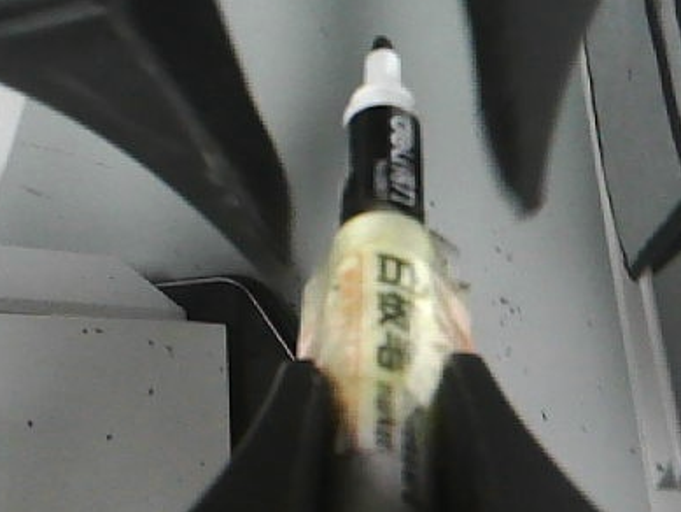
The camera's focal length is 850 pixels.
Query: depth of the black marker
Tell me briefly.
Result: From the viewpoint of this photo, the black marker is 0.141 m away.
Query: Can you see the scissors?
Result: No
